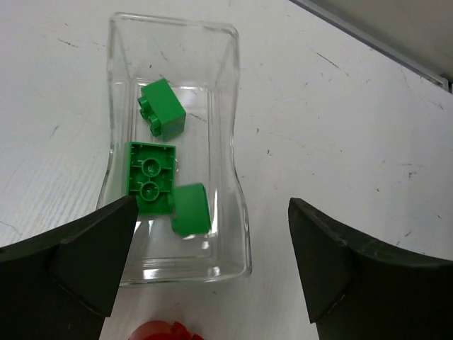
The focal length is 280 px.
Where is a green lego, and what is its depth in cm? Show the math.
Location: (163, 110)
Edges: (147, 85), (176, 135)
Size in the image = sqrt((176 - 147)^2 + (135 - 85)^2) = 58 px
Physical size ≈ 4.3 cm
Distance from the camera = focal length * physical size / size in the image = 280 * 4.3 / 58 = 20.8 cm
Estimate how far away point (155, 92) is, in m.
0.205
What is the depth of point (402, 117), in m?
0.327
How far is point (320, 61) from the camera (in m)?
0.307
